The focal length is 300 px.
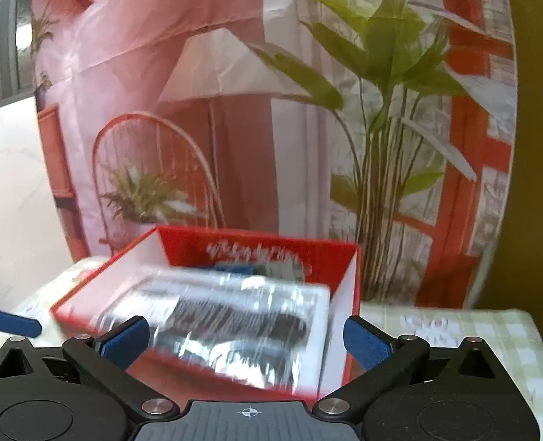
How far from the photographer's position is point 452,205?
1.368ft

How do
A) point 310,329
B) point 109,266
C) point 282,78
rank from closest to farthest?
point 310,329 → point 109,266 → point 282,78

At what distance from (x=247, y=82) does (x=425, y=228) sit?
0.376m

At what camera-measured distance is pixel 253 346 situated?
260 mm

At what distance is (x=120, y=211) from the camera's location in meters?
0.689

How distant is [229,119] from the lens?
49.3cm

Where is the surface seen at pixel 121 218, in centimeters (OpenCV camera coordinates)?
(-37.9, -1.0, 70.0)

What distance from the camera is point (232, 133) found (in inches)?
19.79

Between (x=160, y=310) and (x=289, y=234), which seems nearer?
(x=160, y=310)

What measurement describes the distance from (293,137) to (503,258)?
0.415 metres

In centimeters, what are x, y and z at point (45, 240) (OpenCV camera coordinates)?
(-90.6, 6.0, 96.5)

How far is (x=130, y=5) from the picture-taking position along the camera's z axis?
47.0 centimetres

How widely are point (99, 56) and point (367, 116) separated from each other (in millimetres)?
604

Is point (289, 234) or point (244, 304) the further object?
point (289, 234)

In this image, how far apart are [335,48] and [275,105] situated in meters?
0.136

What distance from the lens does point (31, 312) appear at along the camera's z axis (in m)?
0.423

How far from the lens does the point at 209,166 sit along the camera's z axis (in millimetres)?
544

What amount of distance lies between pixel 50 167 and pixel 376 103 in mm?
974

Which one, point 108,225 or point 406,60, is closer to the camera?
point 406,60

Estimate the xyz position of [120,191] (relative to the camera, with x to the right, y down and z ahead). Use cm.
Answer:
(-36.3, -7.7, 66.3)

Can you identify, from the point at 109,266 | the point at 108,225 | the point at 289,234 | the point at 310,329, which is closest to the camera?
the point at 310,329

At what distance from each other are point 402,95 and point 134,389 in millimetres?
463

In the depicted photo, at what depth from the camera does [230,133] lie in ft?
1.656
